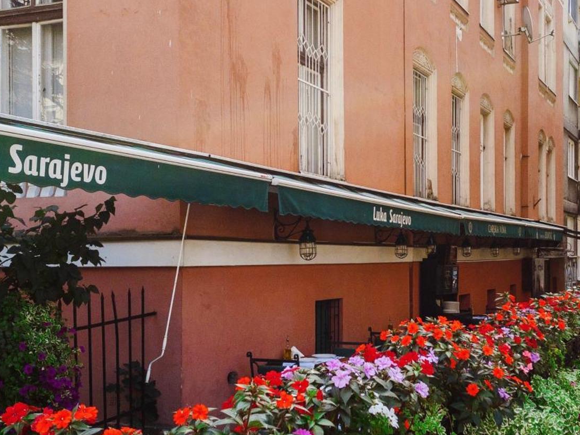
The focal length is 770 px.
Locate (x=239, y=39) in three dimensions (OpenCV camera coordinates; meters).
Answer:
(-0.48, -1.73, 7.76)

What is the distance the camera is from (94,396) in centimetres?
716

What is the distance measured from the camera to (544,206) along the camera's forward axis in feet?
72.1

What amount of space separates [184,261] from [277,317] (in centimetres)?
173

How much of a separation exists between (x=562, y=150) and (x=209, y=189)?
2104 cm

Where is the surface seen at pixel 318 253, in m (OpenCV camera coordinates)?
(0.34, 0.43, 9.01)

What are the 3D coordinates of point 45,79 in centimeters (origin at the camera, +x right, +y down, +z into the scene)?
(-238, -134, 798)

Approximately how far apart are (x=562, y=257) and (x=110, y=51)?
19526 mm

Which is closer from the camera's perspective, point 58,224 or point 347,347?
point 58,224

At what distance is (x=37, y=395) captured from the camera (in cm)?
558

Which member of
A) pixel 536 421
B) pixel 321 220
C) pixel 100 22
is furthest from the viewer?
pixel 321 220

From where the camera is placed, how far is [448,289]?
1293 centimetres

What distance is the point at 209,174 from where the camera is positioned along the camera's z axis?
5394mm

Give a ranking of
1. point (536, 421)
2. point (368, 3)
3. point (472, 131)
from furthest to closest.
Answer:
point (472, 131)
point (368, 3)
point (536, 421)

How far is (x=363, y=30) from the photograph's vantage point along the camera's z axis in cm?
1052

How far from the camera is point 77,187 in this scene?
421 centimetres

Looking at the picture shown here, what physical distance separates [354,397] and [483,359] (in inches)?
64.8

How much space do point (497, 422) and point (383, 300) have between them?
248 inches

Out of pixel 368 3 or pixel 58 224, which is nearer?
pixel 58 224

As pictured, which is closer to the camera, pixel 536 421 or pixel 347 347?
pixel 536 421

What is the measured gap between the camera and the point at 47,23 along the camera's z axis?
802 cm

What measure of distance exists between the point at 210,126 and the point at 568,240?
811 inches

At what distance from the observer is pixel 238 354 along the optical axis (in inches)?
294
